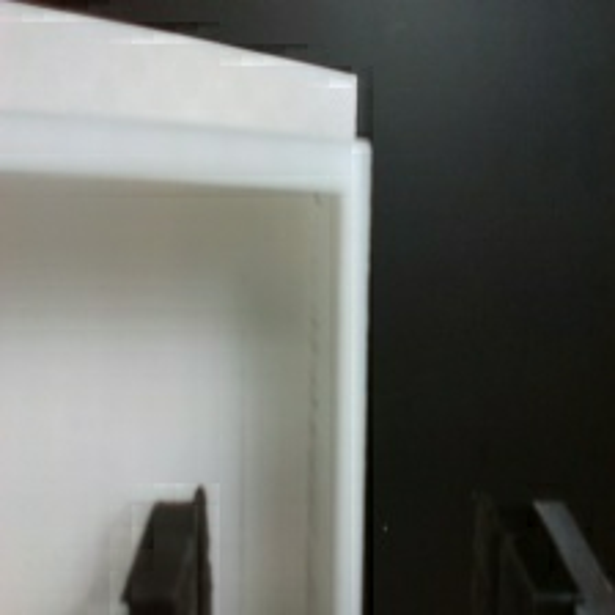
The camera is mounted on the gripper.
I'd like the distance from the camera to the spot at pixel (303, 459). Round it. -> It's about 9 cm away.
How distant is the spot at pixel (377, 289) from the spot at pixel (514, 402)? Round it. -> Approximately 8 cm.
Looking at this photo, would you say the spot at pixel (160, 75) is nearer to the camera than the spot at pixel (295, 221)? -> no
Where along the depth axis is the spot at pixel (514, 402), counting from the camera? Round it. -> Close to 21 cm.
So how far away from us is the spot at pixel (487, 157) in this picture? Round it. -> Close to 20 cm.
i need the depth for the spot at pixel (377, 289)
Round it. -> The spot at pixel (377, 289) sits about 19 cm away.
